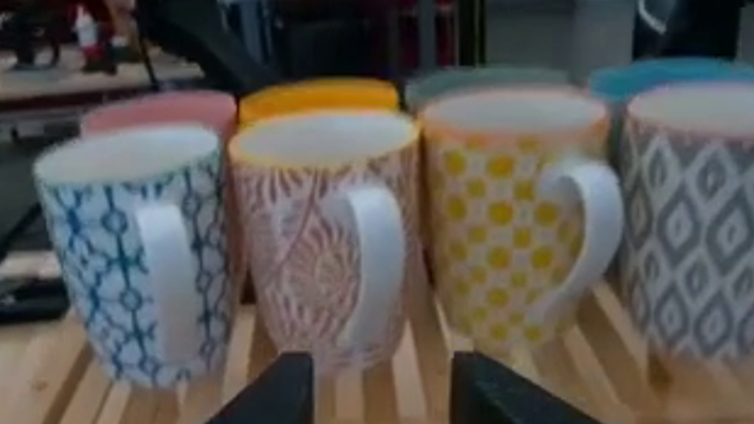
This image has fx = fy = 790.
A hand reaching in from which edge of the photo is more likely to knock the blue mug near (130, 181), left or right?
(a) left
(b) right
(a) left
Say someone nudges the blue mug straight away from the middle of the picture. Would it slide left or right?
(a) left
(b) right
(a) left
